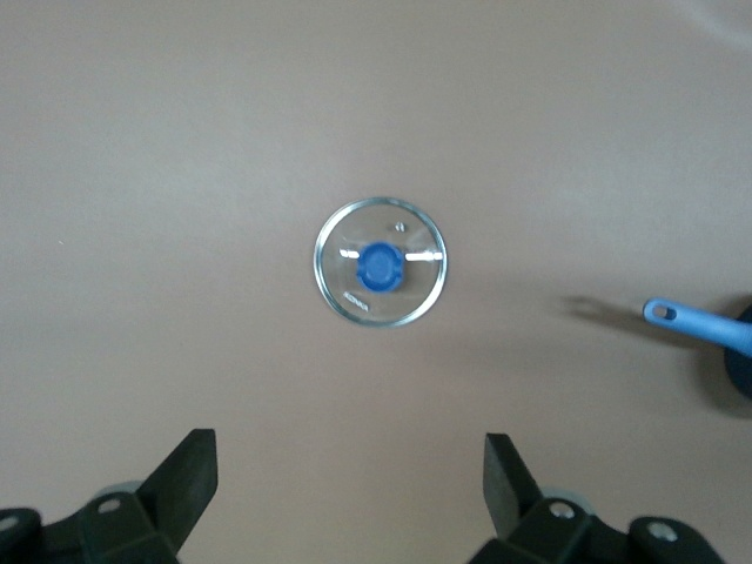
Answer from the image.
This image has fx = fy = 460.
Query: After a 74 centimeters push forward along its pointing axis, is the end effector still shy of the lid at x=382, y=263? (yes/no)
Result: No.
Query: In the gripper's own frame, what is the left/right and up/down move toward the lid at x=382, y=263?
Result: Right 1.3 centimeters; up 5.6 centimeters.
